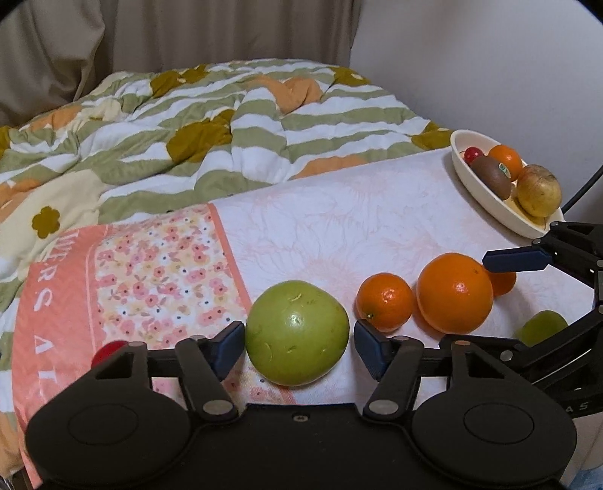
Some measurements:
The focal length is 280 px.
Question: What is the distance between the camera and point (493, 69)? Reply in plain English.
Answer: It's 58.1 centimetres away.

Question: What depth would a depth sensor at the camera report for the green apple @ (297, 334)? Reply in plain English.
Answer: Maybe 12.3 centimetres.

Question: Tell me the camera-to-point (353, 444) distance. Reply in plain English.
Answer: It's 5.0 centimetres away.

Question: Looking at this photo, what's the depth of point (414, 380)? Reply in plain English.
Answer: The depth is 7.4 centimetres.

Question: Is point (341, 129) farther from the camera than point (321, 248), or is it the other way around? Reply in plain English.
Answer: Point (341, 129) is more distant.

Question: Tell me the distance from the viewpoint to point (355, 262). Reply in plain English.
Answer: Around 21.2 centimetres.

